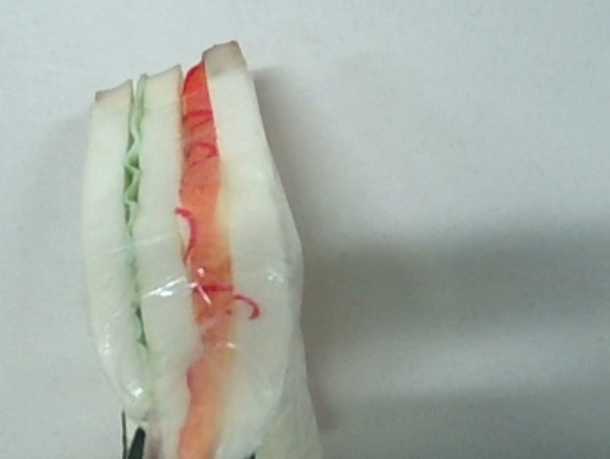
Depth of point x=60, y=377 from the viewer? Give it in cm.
I'd estimate 24.3cm.
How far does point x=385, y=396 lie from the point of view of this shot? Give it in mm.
Somewhere near 242mm.
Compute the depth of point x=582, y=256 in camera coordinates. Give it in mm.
Point x=582, y=256 sits about 235mm away.
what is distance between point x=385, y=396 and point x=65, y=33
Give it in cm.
Straight line: 16.3cm.
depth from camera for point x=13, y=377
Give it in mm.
About 243mm.
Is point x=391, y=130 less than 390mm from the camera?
Yes.
